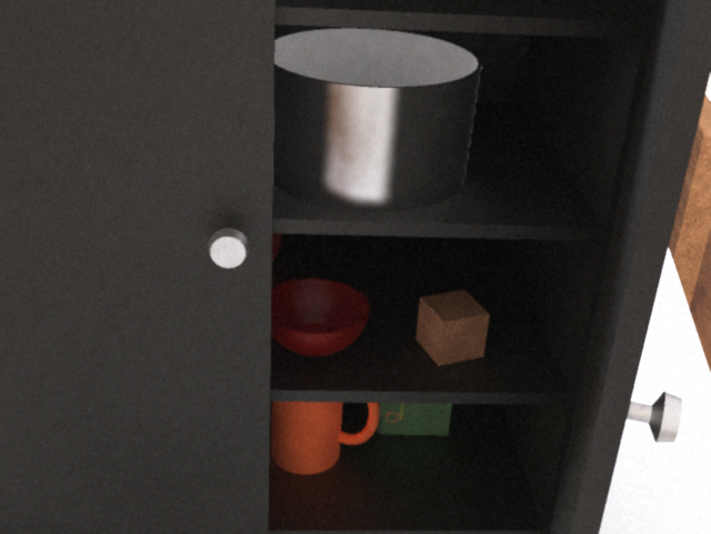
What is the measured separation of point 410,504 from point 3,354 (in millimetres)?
381

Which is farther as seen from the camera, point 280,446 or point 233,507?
point 280,446

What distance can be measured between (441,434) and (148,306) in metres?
0.38

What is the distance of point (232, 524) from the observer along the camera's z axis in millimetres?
770

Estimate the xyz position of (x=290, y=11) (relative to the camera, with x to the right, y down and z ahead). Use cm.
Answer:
(-4.2, -16.4, 58.6)

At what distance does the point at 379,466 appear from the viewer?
0.88 meters

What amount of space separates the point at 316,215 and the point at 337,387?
15.2cm

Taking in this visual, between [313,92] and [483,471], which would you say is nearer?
[313,92]

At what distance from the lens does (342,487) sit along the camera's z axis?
33.43 inches

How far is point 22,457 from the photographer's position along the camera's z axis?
2.378 feet

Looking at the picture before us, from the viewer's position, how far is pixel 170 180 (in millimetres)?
620

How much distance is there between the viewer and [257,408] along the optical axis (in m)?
0.71

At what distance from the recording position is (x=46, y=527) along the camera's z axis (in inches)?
29.95

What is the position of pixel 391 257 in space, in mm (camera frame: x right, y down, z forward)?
(37, -10, 939)

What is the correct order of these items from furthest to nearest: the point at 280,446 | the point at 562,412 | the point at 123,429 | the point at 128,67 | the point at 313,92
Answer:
the point at 280,446
the point at 562,412
the point at 123,429
the point at 313,92
the point at 128,67

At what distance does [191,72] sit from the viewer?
1.922 feet

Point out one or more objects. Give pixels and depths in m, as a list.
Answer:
- bowl (317, 315): 0.812 m
- block (452, 327): 0.754 m
- pot (372, 124): 0.641 m

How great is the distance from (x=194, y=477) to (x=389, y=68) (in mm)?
382
